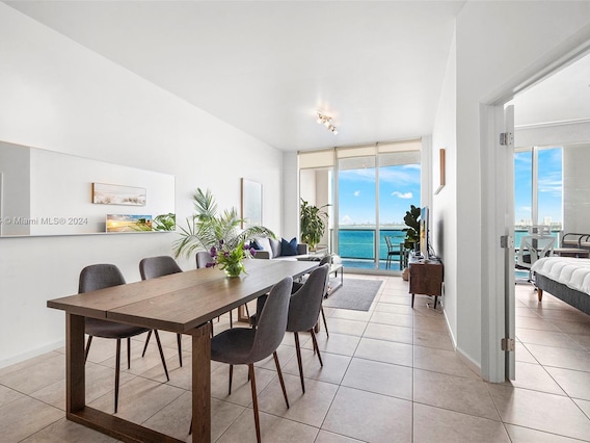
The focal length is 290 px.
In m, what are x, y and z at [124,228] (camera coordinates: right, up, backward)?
(-1.92, -0.08, -3.20)

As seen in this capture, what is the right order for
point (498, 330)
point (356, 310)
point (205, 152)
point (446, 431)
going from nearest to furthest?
1. point (446, 431)
2. point (498, 330)
3. point (356, 310)
4. point (205, 152)

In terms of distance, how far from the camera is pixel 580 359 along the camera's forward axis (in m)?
2.55

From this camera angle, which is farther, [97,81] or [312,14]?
[97,81]

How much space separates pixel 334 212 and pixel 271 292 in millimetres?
5568

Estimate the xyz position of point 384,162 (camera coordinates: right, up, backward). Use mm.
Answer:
(2022, 1326, -6619)

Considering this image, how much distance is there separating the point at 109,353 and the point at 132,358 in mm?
284

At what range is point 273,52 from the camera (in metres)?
3.01

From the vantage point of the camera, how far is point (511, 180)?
2198mm

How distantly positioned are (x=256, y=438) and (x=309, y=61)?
3.38 m

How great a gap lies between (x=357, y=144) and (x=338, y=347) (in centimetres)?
510

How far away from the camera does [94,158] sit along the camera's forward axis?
2937mm

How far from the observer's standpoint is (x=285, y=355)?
259 centimetres

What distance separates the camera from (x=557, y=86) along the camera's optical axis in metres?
3.86

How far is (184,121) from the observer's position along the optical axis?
4172mm

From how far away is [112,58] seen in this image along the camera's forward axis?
10.1 ft

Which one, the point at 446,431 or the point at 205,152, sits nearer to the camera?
the point at 446,431

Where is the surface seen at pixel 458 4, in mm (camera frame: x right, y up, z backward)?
(1331, 1766, -2405)

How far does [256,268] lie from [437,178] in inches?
118

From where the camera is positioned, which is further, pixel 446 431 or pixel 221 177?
pixel 221 177

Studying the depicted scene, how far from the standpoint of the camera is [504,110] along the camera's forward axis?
2218 mm

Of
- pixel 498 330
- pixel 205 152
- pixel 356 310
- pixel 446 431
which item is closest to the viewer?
pixel 446 431

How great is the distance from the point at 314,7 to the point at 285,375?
2950 mm
